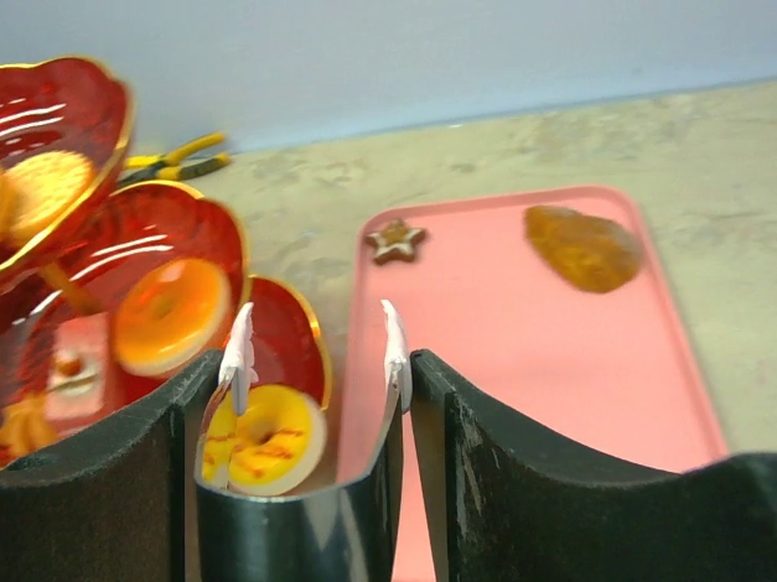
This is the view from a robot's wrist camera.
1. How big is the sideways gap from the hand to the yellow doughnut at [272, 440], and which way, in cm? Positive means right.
-2.8
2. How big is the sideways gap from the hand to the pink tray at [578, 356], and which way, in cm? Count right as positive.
17.2
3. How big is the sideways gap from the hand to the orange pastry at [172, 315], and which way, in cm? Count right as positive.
-7.6
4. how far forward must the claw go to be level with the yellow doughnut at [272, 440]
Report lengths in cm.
5.2
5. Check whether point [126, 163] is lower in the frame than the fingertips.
no
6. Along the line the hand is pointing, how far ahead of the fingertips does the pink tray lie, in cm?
11.6
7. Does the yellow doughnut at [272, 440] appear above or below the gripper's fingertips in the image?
below
